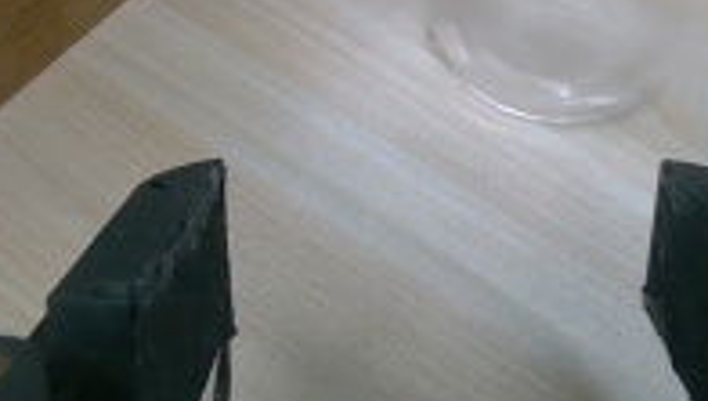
Using depth, how far is the spot at pixel (x=536, y=283) from the spot at pixel (x=684, y=102) (cm)? Digits only. -> 4.7
What distance is there between the spot at pixel (x=214, y=124) and the spot at pixel (x=23, y=77) (cm)? Digits only. -> 3.8
please estimate depth for the spot at pixel (x=214, y=124)
Measure in cm. Digits only. -> 14.4
Say the depth of the spot at pixel (x=23, y=77). Measure in cm. Digits only. -> 14.8
